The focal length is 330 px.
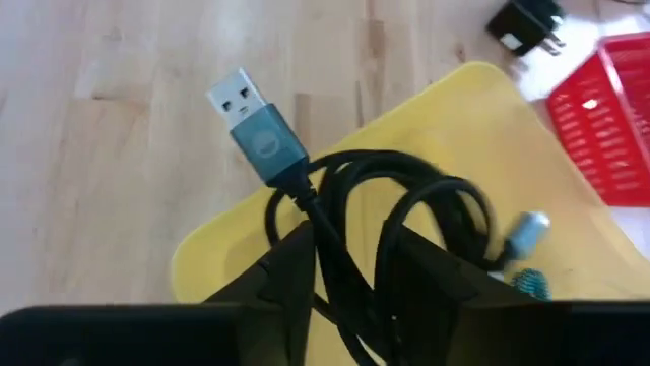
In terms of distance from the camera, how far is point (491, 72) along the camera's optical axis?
0.185m

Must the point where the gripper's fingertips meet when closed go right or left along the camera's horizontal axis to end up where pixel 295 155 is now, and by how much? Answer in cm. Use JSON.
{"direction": "left", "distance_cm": 1.9}

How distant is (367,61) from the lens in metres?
0.240

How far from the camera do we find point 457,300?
0.200 ft

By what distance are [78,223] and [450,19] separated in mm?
295

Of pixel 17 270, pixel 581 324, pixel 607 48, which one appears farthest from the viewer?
pixel 607 48

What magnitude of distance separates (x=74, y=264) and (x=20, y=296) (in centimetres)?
2.7

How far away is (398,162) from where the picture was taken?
0.120 m

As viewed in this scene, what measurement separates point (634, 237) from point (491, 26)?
7.81 inches

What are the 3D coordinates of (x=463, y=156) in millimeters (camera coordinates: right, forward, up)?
(98, 230, 18)

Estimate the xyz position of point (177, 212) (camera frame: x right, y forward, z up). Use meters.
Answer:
(-0.086, 0.193, -0.018)

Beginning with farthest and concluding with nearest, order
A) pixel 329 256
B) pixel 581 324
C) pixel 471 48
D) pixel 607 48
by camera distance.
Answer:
pixel 471 48 → pixel 607 48 → pixel 329 256 → pixel 581 324

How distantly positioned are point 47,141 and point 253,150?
6.51 inches

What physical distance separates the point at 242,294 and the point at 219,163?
0.507ft

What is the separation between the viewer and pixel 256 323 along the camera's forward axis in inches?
1.36

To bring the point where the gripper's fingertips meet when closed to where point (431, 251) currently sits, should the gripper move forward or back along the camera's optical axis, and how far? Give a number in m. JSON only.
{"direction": "back", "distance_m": 0.027}

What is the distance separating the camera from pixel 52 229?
179mm

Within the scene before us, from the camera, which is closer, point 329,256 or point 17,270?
point 329,256

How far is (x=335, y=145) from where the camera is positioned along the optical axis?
0.727 feet

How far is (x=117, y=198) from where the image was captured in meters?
0.188

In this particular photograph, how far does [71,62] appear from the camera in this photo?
200 mm

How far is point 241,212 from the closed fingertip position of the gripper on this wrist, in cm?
5.6

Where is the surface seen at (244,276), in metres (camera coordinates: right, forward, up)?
(-0.016, 0.068, -0.019)

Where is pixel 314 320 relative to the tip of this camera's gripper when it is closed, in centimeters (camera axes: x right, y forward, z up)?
(-1.6, 8.7, -6.4)

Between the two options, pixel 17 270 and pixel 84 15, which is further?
pixel 84 15

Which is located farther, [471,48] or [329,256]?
[471,48]

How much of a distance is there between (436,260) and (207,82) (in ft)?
0.621
